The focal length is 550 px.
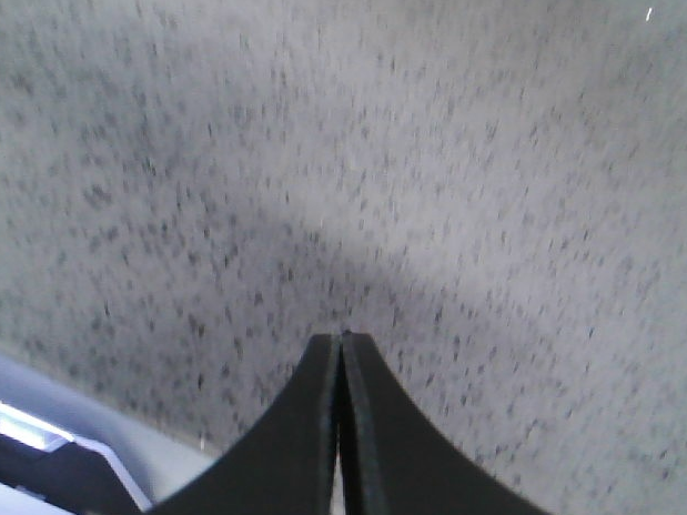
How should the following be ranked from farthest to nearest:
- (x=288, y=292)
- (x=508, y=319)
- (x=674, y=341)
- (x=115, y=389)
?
(x=674, y=341), (x=508, y=319), (x=288, y=292), (x=115, y=389)

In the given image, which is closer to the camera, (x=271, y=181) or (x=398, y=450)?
(x=398, y=450)

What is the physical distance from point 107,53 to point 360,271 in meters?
0.11

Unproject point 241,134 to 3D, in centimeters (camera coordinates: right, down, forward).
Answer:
(-3.5, -4.2, 18.7)

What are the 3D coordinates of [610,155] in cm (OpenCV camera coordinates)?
(11.5, -4.4, 23.6)

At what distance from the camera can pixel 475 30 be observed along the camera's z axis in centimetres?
23.1

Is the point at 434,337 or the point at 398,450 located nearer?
the point at 398,450

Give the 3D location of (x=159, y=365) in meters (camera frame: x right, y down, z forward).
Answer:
(-0.053, 0.031, 0.160)

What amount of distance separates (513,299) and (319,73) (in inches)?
4.33

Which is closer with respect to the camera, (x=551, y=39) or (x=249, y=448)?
(x=249, y=448)

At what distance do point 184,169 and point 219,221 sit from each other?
2.1 cm

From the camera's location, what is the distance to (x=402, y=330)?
185 mm

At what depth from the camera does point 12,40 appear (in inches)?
6.74

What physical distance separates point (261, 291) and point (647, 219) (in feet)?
0.55

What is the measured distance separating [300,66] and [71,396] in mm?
133

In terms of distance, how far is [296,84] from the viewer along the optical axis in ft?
0.65

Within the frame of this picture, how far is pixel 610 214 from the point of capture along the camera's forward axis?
0.23 metres

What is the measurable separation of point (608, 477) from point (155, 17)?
0.735 ft

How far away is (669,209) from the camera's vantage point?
0.782ft

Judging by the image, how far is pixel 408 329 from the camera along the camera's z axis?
18.5cm

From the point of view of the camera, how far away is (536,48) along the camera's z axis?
0.24m

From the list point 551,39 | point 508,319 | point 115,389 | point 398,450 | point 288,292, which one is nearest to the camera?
point 398,450

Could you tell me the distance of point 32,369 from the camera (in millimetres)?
151
